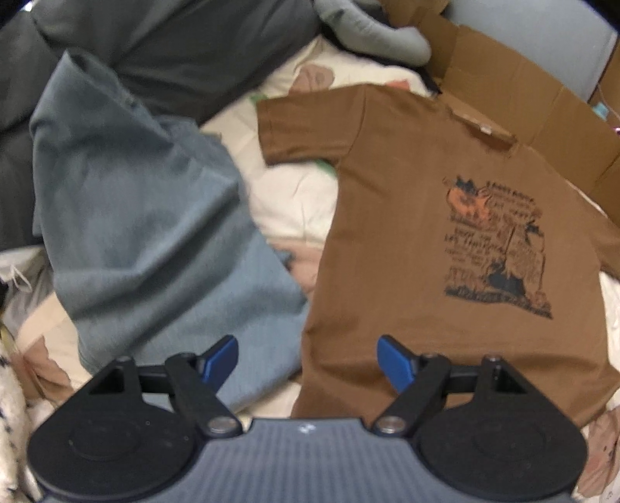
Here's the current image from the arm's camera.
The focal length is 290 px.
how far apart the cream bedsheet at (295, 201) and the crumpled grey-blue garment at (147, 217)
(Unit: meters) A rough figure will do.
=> 0.18 m
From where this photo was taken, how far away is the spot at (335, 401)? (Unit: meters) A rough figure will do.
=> 0.25 m
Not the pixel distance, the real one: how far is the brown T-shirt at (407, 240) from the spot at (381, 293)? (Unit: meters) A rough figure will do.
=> 0.08 m
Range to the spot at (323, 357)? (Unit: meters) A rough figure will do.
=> 0.27 m
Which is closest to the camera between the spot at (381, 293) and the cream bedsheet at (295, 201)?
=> the spot at (381, 293)
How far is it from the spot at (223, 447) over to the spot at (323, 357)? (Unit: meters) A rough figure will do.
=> 0.23 m
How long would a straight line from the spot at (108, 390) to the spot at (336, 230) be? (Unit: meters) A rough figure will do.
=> 0.29 m
